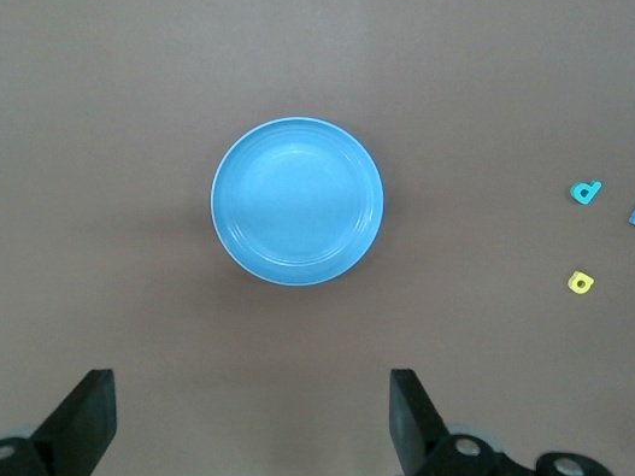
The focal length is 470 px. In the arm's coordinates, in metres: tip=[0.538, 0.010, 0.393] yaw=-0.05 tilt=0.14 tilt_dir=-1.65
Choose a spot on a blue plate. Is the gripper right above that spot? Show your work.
Blue plate: pixel (297, 198)
Where the gripper would land: (275, 180)
Error right in the image ≈ 0.025 m
Error up in the image ≈ -0.022 m
Image right, in the arm's axes = (cos(yaw), sin(yaw)) = (cos(-0.05), sin(-0.05)) = (0.999, -0.050)
Image up, in the arm's axes = (-sin(yaw), cos(yaw)) = (0.050, 0.999)
Move = error right * image right + error up * image up = 0.025 * (0.999, -0.050) + (-0.022) * (0.050, 0.999) = (0.024, -0.023) m
Target = tip + move = (0.538, 0.010) + (0.024, -0.023) = (0.562, -0.013) m
Distance to move = sqrt(0.024^2 + (-0.023)^2) = 0.033 m
Lined up (within 0.02 m)? 0.033 >= 0.02, so no
